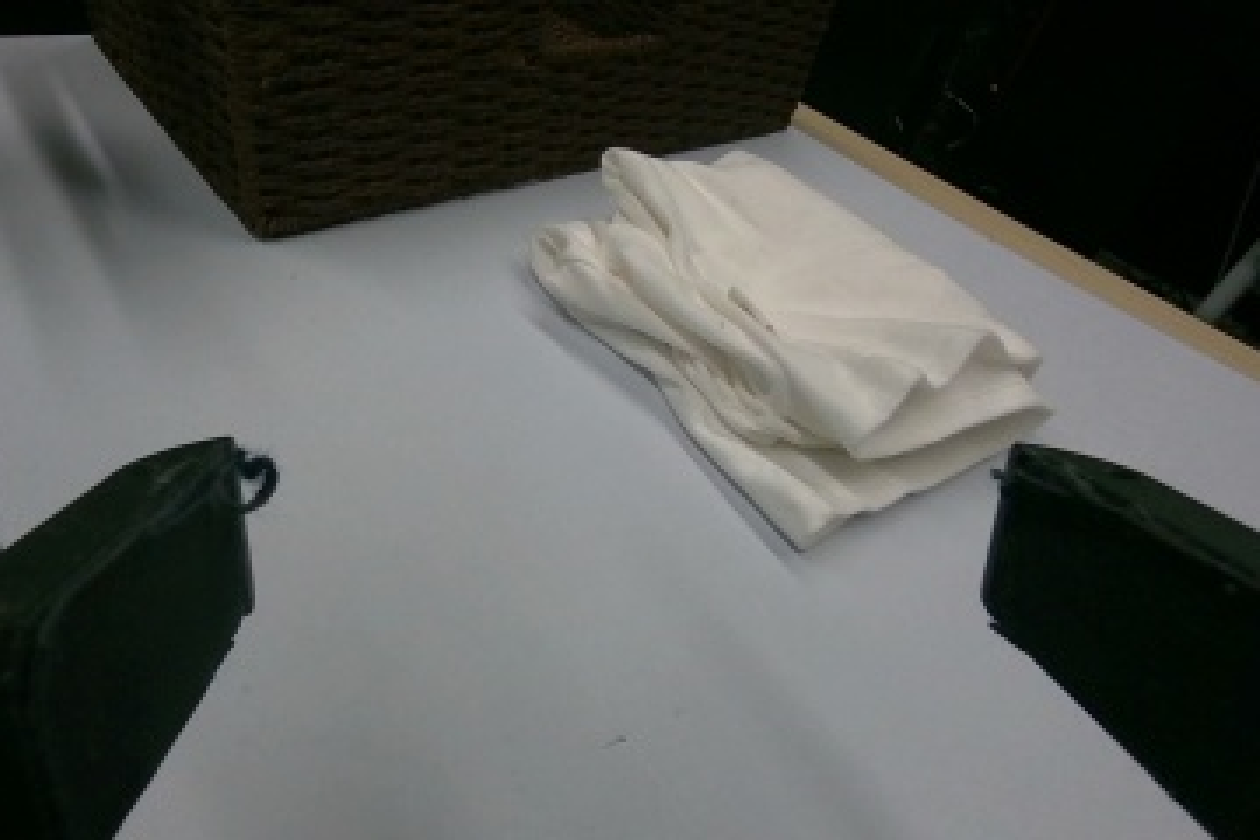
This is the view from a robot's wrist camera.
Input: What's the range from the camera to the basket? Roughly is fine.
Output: 32 cm.
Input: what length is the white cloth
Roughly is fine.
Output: 19 cm.
